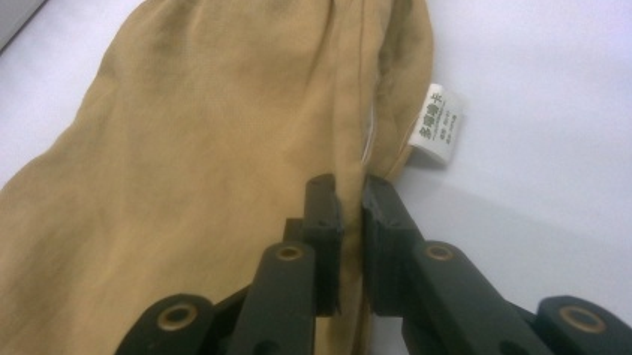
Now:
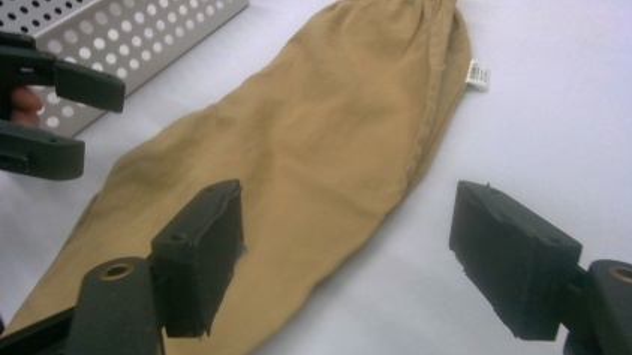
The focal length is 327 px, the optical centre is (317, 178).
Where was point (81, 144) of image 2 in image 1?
moved
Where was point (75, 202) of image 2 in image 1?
out of view
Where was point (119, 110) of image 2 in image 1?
out of view
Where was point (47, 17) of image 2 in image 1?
out of view
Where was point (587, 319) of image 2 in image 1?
on the gripper
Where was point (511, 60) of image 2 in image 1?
[516, 67]
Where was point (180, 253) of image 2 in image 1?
on the gripper
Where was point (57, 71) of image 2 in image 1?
out of view
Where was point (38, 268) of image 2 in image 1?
out of view
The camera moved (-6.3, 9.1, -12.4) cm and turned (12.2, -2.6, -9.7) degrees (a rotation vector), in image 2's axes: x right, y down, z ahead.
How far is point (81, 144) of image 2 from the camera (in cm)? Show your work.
Match in image 1: it moved, so can't triangulate
Estimated depth ≈ 15.8 cm
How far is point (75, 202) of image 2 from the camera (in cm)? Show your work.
Match in image 1: out of view, so can't triangulate
Estimated depth ≈ 25.4 cm
